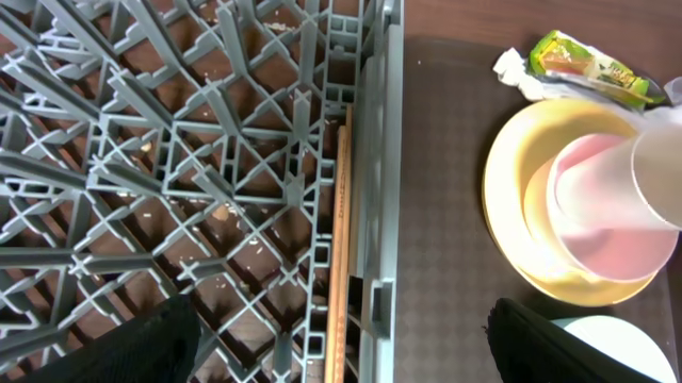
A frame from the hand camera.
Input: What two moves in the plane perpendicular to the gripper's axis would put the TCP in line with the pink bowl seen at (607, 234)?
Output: Right by 23.1 centimetres, down by 9.3 centimetres.
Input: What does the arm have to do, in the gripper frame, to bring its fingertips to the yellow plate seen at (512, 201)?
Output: Right by 14.8 centimetres, down by 6.8 centimetres, forward by 19.7 centimetres.
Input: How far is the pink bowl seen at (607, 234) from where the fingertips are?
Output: 30.8 centimetres.
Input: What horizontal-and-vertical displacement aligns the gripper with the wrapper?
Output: Right by 22.2 centimetres, up by 3.9 centimetres.
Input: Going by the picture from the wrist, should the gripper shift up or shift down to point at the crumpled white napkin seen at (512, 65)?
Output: Up.
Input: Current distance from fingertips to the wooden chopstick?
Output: 16.6 centimetres.
